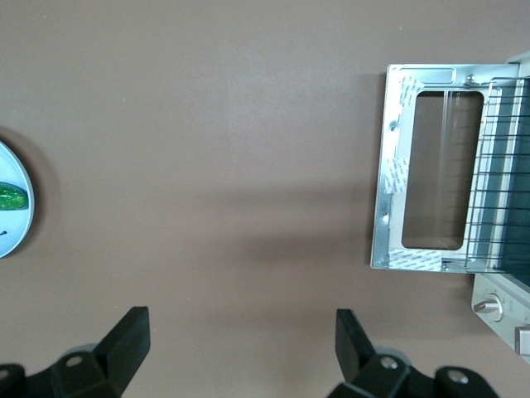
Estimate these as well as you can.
The axial distance from the jaws to the round knob is 0.260m.
Compared with the jaws, the round knob is off to the right.
